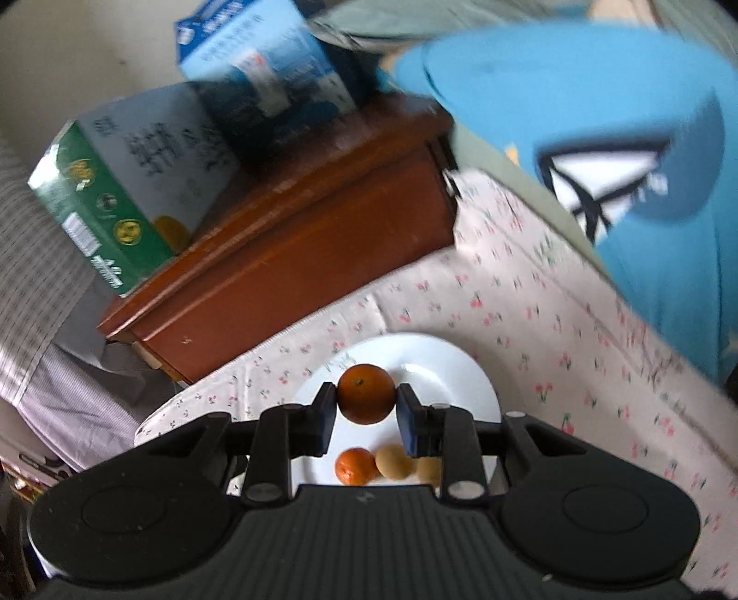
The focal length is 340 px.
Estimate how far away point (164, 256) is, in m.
0.317
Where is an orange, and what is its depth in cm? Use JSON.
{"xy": [367, 392], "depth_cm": 13.6}
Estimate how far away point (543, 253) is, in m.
0.232
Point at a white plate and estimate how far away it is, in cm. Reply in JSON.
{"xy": [439, 371], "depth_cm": 28.4}
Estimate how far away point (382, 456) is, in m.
0.235
